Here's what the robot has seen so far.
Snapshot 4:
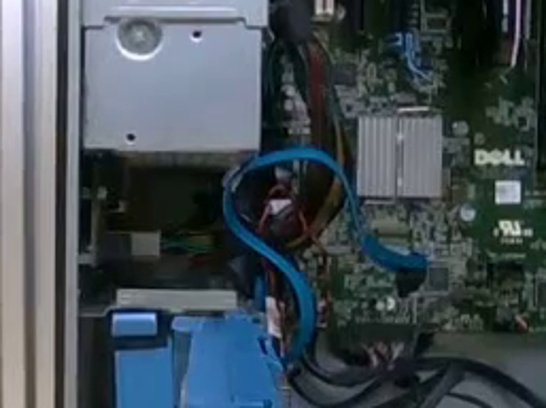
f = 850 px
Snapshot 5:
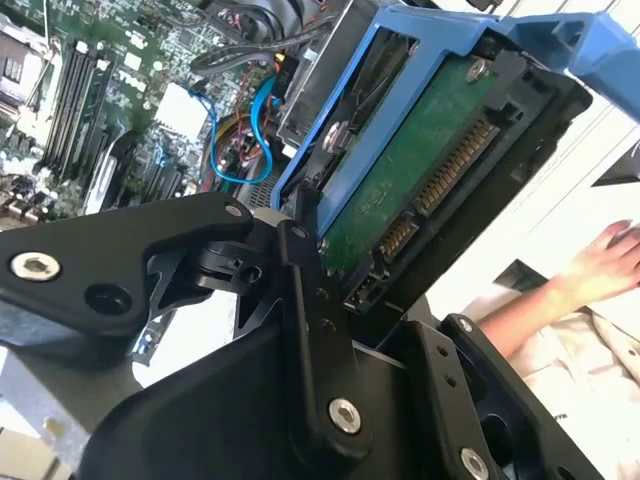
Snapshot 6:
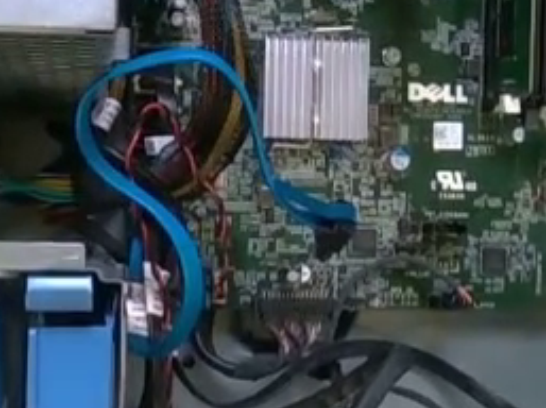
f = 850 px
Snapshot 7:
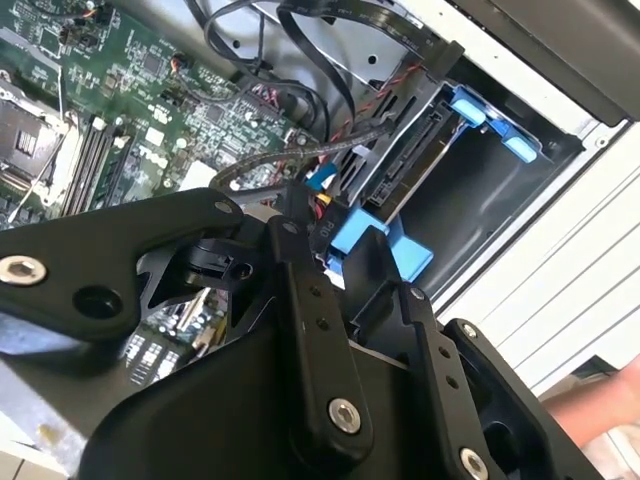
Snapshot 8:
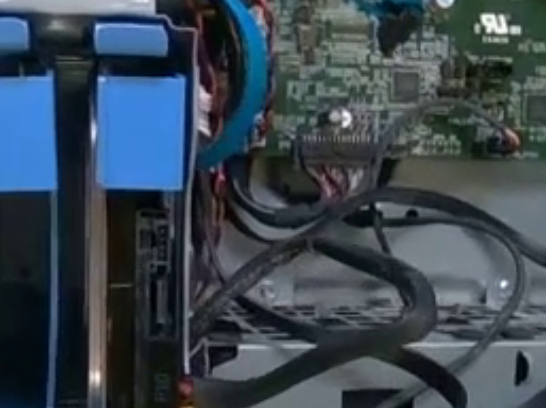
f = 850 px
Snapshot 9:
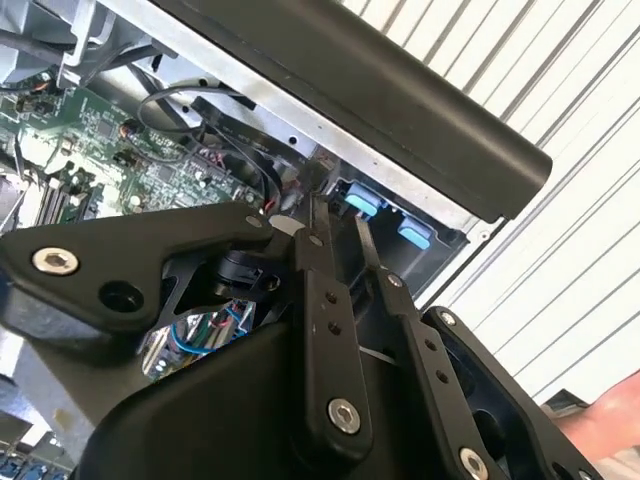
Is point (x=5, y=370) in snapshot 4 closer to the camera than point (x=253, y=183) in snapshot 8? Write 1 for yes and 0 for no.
0
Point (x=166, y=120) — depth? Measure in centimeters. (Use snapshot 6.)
about 30.9 centimeters
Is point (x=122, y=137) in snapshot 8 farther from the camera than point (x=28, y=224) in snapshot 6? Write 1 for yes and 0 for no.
0
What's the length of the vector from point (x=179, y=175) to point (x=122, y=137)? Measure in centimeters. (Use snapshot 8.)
about 1.6 centimeters
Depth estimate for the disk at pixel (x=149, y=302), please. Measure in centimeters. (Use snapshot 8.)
about 20.1 centimeters
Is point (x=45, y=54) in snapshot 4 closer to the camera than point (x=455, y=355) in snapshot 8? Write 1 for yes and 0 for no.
0
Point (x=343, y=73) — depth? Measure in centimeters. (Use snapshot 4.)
about 44.5 centimeters
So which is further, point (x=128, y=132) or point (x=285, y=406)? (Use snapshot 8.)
point (x=285, y=406)
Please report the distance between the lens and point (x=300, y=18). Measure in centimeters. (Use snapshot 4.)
about 39.2 centimeters
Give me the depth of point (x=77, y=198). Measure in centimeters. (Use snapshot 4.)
about 28.5 centimeters
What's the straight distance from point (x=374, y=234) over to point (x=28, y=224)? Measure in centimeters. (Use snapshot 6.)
about 15.1 centimeters
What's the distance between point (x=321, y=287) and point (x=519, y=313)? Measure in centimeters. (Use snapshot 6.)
about 9.7 centimeters
